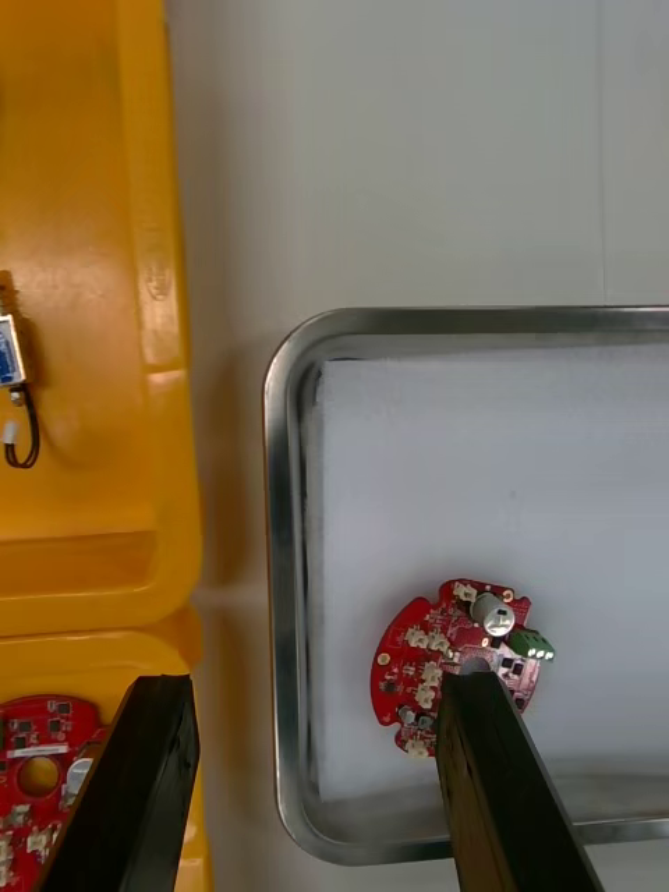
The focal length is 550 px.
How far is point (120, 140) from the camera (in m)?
0.25
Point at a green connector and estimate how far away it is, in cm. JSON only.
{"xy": [523, 643], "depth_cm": 26.9}
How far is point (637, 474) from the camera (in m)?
0.28
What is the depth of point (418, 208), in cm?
26.5
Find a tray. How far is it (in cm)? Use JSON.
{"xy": [595, 397], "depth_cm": 27.6}
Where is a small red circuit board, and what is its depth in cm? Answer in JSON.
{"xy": [407, 673], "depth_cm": 26.1}
